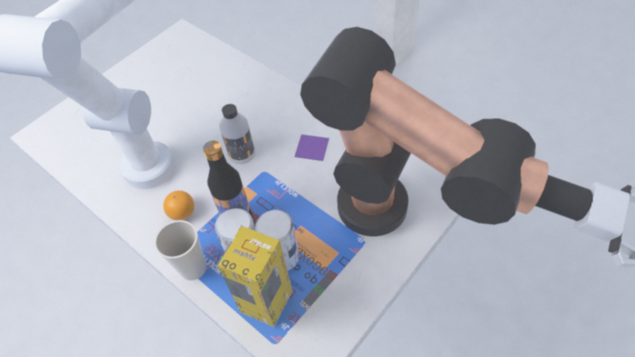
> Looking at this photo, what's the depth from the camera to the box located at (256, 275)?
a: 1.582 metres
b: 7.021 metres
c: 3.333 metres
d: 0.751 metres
d
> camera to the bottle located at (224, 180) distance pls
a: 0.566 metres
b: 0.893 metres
b
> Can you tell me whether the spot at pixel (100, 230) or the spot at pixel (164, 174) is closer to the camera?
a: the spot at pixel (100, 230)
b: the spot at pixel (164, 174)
b
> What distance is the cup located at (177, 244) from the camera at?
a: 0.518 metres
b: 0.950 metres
b
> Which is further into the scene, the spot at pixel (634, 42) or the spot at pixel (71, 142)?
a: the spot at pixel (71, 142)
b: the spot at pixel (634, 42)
b
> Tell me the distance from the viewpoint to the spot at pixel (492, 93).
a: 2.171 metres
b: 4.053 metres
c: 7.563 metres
a
